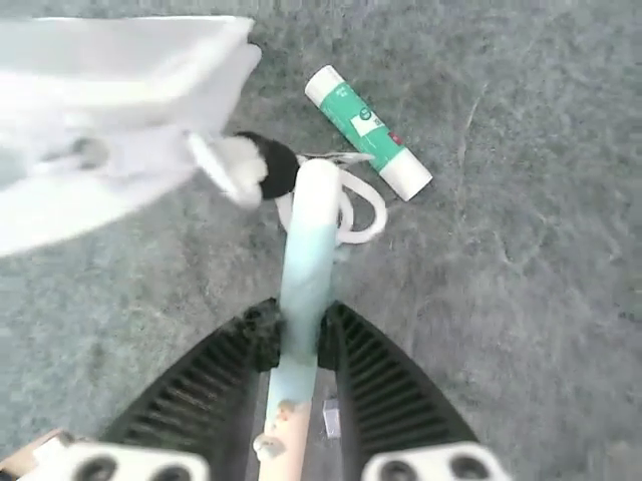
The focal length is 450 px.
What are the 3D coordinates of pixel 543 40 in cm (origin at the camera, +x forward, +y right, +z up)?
(24.6, 11.5, 10.9)

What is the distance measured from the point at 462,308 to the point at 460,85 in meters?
0.12

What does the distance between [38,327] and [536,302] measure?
0.986 ft

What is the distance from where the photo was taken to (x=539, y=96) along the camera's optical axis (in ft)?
0.81

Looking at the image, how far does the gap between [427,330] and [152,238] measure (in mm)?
172

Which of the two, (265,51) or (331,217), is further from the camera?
(265,51)

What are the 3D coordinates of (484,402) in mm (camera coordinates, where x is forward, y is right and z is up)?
(255, 86, -91)

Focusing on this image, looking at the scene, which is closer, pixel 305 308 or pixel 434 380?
pixel 305 308

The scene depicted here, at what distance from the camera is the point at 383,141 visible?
0.789 ft

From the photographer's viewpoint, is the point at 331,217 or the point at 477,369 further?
the point at 477,369

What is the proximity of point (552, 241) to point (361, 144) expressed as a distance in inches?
4.59

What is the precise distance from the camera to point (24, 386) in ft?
0.95

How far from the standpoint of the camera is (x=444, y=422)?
88mm

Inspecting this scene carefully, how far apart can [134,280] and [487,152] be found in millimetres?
221

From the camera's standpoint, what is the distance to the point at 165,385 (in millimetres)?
96

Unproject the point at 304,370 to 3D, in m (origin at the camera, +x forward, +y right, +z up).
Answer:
(0.132, -0.008, -0.038)

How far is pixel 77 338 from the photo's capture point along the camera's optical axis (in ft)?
0.93

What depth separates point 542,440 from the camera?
0.822 ft

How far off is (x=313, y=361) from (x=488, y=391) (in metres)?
0.16

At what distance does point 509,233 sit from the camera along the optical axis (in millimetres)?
250

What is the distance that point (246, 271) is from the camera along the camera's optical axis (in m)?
0.27
